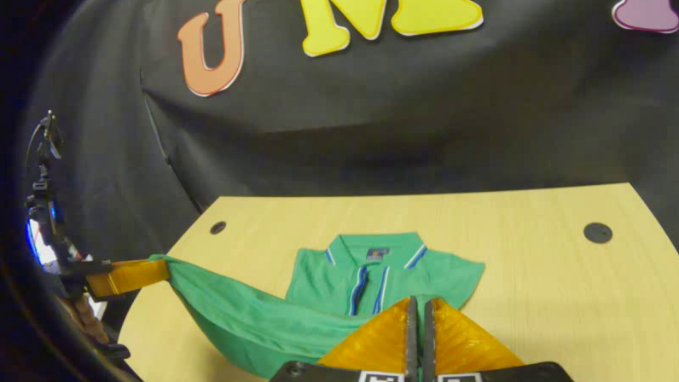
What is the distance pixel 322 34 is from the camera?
1.438ft

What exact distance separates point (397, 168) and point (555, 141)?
33.5 centimetres

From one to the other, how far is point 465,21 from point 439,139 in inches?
10.06

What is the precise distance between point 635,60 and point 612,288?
1.364 ft

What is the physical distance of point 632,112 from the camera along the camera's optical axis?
0.240 m

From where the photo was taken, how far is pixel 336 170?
0.652m

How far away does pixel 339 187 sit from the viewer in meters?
0.691

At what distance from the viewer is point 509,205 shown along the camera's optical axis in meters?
0.432

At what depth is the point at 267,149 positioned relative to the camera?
2.284 ft

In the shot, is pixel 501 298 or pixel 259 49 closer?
pixel 501 298

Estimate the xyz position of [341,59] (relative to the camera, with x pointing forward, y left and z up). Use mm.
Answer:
(456, 12, 274)

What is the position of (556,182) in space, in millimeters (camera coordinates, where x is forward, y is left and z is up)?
(422, -431, 15)

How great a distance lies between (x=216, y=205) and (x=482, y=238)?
75.1cm

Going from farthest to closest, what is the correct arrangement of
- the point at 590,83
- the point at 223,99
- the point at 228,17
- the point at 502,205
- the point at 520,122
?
the point at 223,99 → the point at 228,17 → the point at 502,205 → the point at 520,122 → the point at 590,83

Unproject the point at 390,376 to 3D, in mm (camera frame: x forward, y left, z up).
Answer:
(65, -10, -65)

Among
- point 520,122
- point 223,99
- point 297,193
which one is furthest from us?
point 297,193

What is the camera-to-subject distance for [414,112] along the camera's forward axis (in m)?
0.467

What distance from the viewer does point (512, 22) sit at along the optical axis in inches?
10.55

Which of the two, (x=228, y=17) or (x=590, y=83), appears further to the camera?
(x=228, y=17)

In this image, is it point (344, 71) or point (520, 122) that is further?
point (344, 71)

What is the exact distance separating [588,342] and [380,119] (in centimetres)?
54.2

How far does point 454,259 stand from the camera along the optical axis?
379 millimetres

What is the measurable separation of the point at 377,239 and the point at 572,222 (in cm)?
35.2
